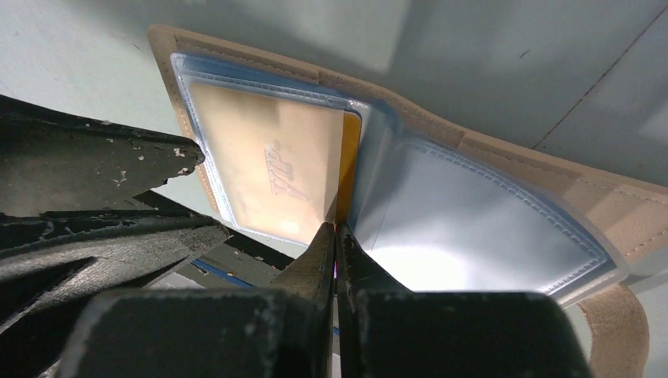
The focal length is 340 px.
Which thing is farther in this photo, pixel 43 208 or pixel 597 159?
pixel 43 208

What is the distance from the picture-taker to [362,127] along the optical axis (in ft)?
0.321

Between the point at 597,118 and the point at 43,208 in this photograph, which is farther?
the point at 43,208

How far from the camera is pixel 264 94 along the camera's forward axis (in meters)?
0.100

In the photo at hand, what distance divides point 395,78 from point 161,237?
0.252 ft

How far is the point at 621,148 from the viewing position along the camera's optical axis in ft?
0.261

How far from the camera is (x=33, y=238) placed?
2.93 inches

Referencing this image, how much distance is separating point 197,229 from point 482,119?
0.280 feet

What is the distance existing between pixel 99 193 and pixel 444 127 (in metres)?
0.117

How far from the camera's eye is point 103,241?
82 mm

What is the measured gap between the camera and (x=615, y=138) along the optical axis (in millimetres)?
78

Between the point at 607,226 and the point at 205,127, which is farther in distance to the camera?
the point at 205,127

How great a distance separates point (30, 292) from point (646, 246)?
0.526ft

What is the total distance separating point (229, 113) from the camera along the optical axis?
0.363 feet

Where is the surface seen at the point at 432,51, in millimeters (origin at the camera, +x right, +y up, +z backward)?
(23, 33, -81)

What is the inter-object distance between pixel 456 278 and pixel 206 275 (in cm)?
23.3

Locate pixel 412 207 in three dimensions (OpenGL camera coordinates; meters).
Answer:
(0.023, -0.005, -0.103)

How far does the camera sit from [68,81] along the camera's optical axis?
6.22 inches

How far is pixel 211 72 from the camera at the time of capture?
10.2cm

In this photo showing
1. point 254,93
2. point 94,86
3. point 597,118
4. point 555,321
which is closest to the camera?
point 555,321

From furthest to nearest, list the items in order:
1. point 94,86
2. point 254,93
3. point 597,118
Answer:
point 94,86
point 254,93
point 597,118

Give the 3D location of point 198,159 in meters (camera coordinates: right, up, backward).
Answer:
(-0.052, 0.012, -0.126)

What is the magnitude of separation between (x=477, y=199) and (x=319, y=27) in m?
0.061
